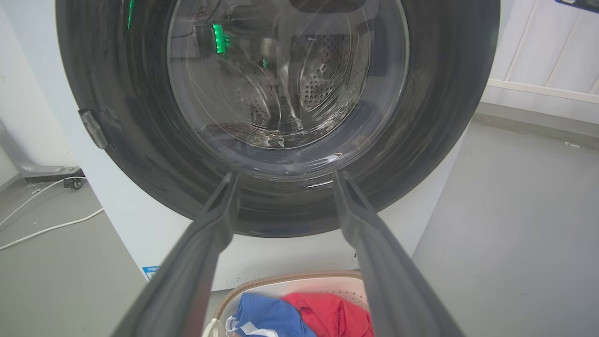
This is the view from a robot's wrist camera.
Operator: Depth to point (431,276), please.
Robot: 56.6 cm
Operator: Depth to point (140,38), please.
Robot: 23.8 cm
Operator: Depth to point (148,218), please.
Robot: 37.2 cm
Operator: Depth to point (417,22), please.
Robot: 25.7 cm
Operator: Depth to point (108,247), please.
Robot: 65.1 cm
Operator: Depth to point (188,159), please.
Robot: 31.2 cm
